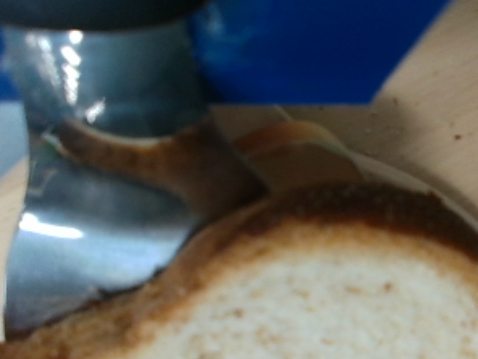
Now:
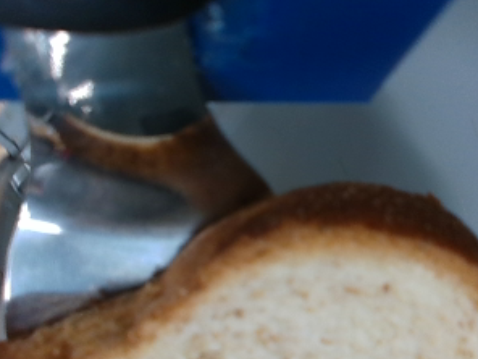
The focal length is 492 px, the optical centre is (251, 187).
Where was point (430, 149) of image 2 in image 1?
out of view
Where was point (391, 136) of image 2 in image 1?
out of view
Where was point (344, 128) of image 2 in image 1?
out of view
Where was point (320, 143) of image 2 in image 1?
out of view
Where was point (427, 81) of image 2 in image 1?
out of view
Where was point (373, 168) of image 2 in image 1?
out of view
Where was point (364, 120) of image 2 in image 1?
out of view
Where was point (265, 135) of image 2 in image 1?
out of view
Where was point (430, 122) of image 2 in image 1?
out of view
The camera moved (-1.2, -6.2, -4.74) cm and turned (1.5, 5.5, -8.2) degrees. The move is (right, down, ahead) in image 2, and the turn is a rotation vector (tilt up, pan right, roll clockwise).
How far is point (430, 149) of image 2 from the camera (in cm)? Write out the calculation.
Same point in image 1: out of view, so can't triangulate
Depth ≈ 16.3 cm
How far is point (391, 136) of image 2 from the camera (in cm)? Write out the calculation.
Same point in image 1: out of view, so can't triangulate
Depth ≈ 15.8 cm
